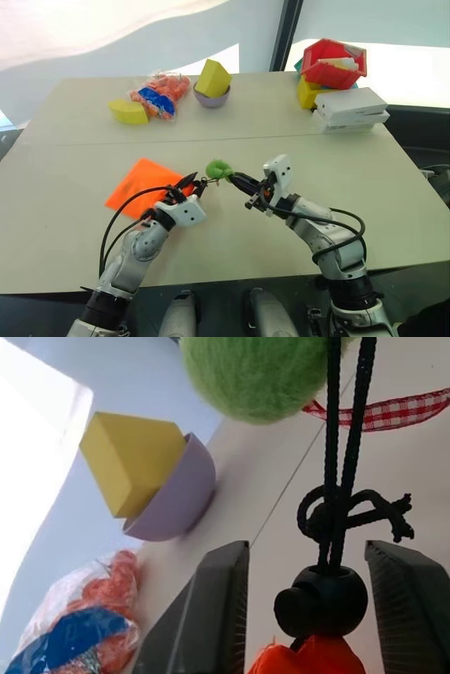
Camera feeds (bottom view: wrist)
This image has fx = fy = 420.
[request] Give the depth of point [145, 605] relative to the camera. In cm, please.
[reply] 42.8 centimetres
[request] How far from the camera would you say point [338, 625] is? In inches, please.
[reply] 3.7 inches
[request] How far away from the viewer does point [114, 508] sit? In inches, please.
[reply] 16.3 inches
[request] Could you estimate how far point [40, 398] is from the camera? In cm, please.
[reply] 78.2 centimetres
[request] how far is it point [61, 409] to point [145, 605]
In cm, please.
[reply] 51.0 centimetres
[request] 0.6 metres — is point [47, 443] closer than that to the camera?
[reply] nope
